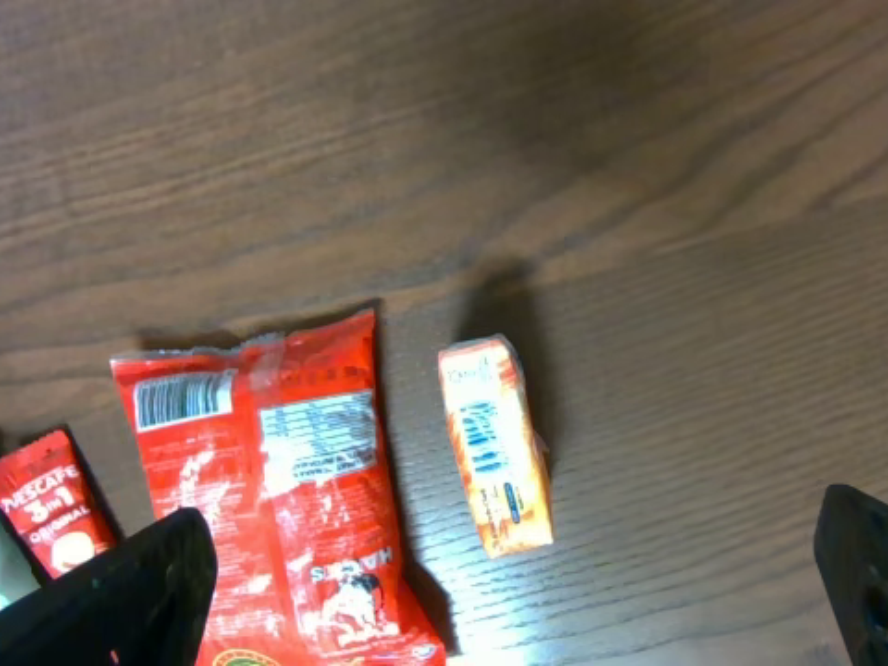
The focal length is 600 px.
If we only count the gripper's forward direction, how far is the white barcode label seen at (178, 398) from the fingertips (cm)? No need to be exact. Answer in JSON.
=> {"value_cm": 13}
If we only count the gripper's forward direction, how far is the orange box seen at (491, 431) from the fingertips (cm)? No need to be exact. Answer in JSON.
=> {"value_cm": 10}
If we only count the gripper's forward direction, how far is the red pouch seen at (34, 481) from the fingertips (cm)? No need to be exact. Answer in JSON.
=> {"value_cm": 13}
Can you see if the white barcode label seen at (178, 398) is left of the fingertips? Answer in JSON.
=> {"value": true}
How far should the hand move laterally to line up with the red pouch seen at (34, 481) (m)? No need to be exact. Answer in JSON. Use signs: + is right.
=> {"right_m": -0.20}
